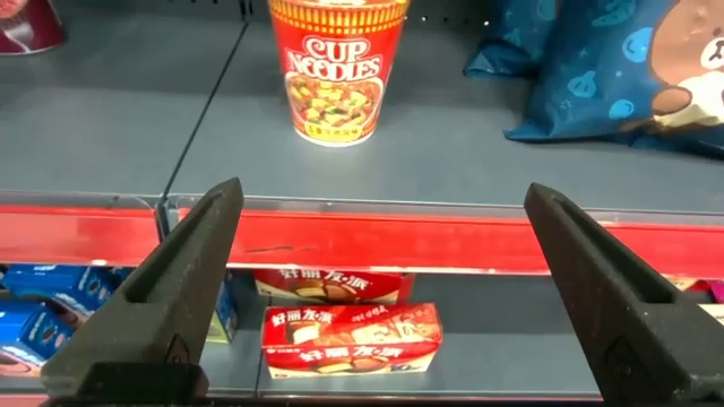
**Estimate how far from the lens the surface at (407, 189) is.**
25.3 cm from the camera.

**Estimate how far from the lens the surface at (635, 270) is.**
8.5 cm from the camera.

**Estimate how far from the lens the surface at (574, 218) is.**
10.3 cm from the camera.

**Estimate how far from the lens the surface at (387, 97) is.**
33.3 cm from the camera.

**Estimate how far from the lens the surface at (670, 181) is.**
27.4 cm from the camera.

**Estimate how far from the lens the surface at (390, 254) is.**
24.6 cm from the camera.

**the depth at the surface at (572, 232)?**
I'd say 9.7 cm.

